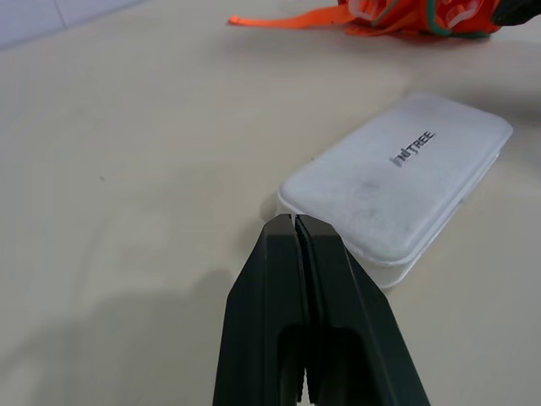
pixel (317, 189) depth	6.8in
pixel (182, 284) depth value	6.8in
pixel (395, 170) distance from lens	7.3in
d(pixel (319, 171), pixel (182, 284))	3.8in
3D dist pixel (336, 287) to pixel (425, 120)	8.1in
range delta pixel (425, 120) minus pixel (336, 287)	6.6in
lens-to-pixel (319, 171) distance	7.3in
depth to pixel (243, 227)	7.8in
